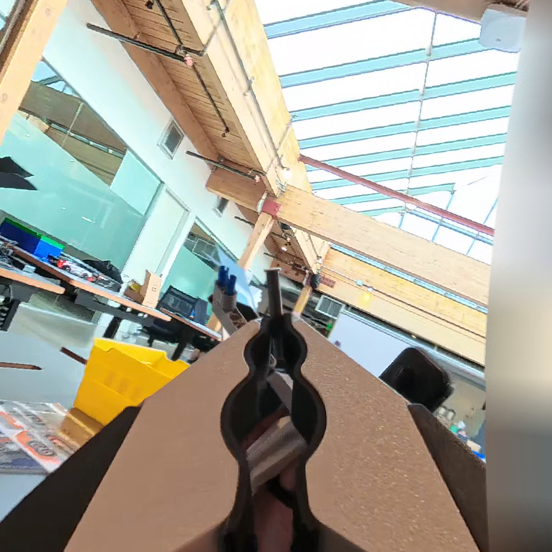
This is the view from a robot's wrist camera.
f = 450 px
How far is the thin dark axle at column 274, row 290 from me, looking through this camera?
A: 0.296 m
B: 1.260 m
C: 0.143 m
D: 0.610 m
C
How far is pixel column 231, row 521 from me, looking through this camera?
A: 0.235 m
B: 0.123 m
C: 0.065 m
C
How far is pixel column 367, row 422 from me, looking through this camera?
A: 0.288 m
B: 0.157 m
C: 0.528 m
D: 0.086 m
D
How far is pixel column 34, row 491 from me, looking through this camera?
A: 0.142 m
B: 0.071 m
B
How far is pixel column 30, row 41 from me, looking through this camera?
A: 3.143 m
B: 2.086 m
C: 0.919 m
D: 1.384 m
A
How far is pixel column 66, row 380 from me, looking through this camera?
A: 0.366 m
B: 0.191 m
C: 0.702 m
D: 0.100 m
C
